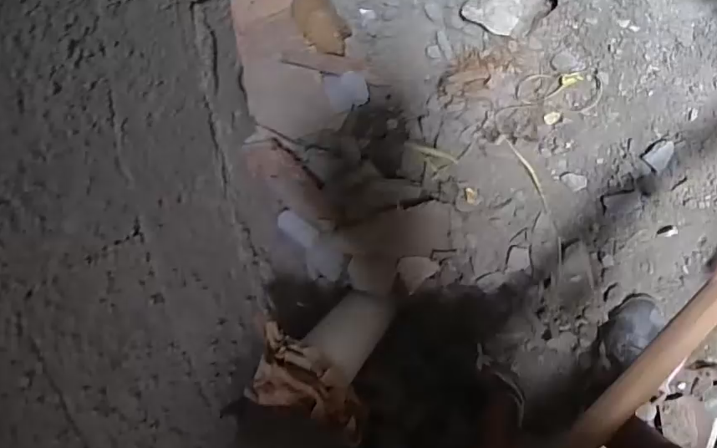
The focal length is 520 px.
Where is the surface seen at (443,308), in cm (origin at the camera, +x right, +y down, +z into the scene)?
(14.2, 14.3, 85.9)

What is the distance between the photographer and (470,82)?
0.70 meters

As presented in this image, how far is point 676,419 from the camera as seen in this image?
2.427ft

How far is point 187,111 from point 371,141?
286 millimetres

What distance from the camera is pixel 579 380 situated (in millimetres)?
816

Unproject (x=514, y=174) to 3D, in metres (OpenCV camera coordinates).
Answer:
(0.229, -0.073, 0.732)

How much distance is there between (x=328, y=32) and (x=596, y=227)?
20.06 inches

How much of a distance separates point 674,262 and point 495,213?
1.008 feet

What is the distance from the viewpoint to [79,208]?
49.2 centimetres

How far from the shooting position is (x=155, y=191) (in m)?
0.62

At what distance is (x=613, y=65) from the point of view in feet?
2.13

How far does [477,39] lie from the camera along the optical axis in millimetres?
708

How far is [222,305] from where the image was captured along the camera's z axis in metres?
0.72

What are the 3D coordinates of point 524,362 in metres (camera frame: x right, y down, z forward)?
(0.288, 0.251, 0.865)

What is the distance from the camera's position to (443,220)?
73.8 centimetres

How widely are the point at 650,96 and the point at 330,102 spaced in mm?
480
